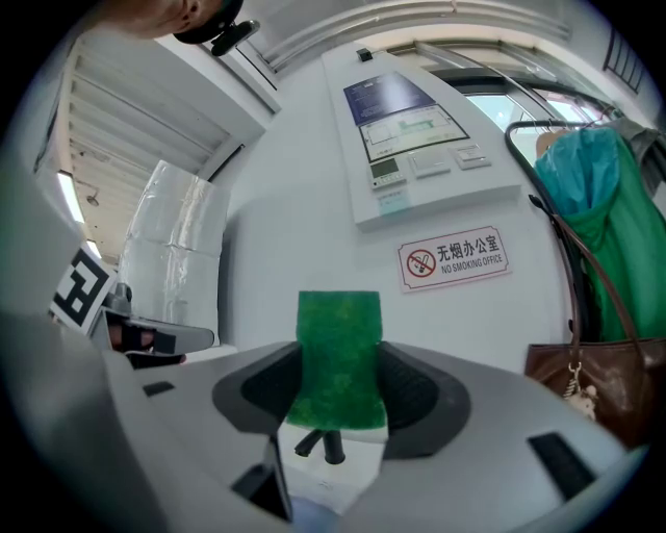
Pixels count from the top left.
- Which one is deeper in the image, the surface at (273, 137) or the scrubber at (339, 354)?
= surface at (273, 137)
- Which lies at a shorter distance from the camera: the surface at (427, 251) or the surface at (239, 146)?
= surface at (427, 251)
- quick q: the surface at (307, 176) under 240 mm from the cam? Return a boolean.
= False
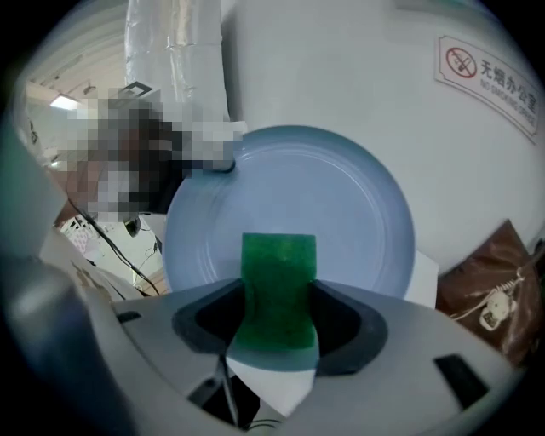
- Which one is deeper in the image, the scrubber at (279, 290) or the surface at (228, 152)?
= surface at (228, 152)
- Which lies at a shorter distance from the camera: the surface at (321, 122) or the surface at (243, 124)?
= surface at (321, 122)
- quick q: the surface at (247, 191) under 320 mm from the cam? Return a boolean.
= True
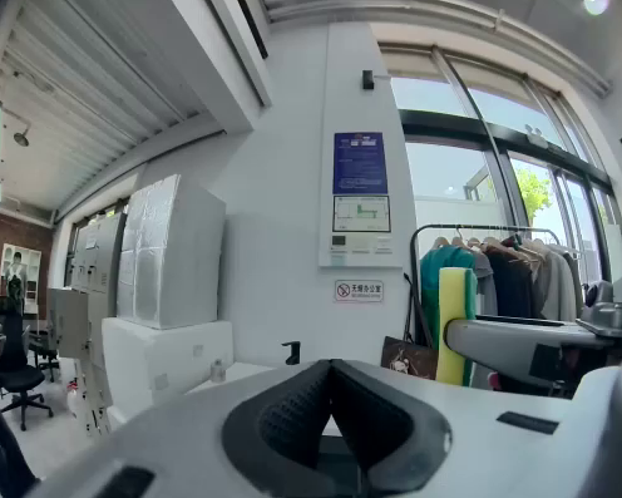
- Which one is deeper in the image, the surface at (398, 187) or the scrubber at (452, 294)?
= surface at (398, 187)
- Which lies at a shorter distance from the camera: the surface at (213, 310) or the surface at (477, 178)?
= surface at (213, 310)
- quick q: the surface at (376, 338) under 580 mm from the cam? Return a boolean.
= False
